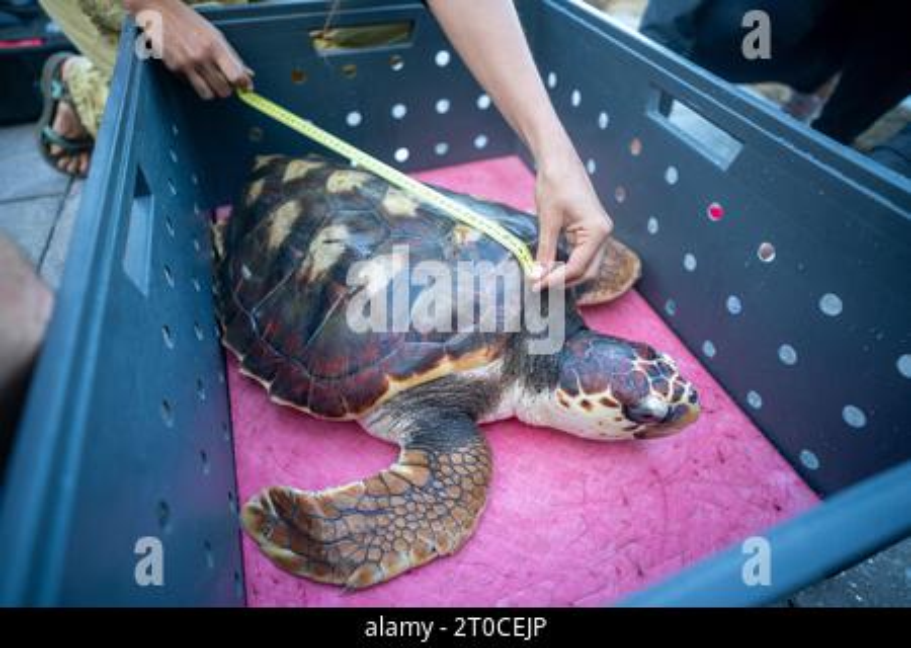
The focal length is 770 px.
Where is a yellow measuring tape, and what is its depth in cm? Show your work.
Pixel: (395, 177)
Edge pixels: (239, 92), (533, 258)
Apparent span = sqrt((533 - 239)**2 + (258 - 92)**2) = 338 px
Real span ~ 32.9 cm
Distance = focal length * real span / apparent span = 770 * 32.9 / 338 = 74.9 cm
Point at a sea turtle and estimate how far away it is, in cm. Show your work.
Pixel: (405, 363)
Edge pixels: (215, 241), (652, 436)
Apparent span = sqrt((652 - 215)**2 + (436 - 241)**2) = 479 px
Real span ~ 43.8 cm
Distance = focal length * real span / apparent span = 770 * 43.8 / 479 = 70.4 cm
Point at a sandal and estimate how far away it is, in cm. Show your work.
Pixel: (49, 116)
Edge pixels: (51, 57), (67, 175)
Apparent span = sqrt((67 - 51)**2 + (175 - 57)**2) = 119 px
Real span ~ 18.9 cm
Distance = focal length * real span / apparent span = 770 * 18.9 / 119 = 122.3 cm
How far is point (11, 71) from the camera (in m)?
1.35
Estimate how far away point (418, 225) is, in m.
0.74
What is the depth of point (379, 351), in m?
0.69
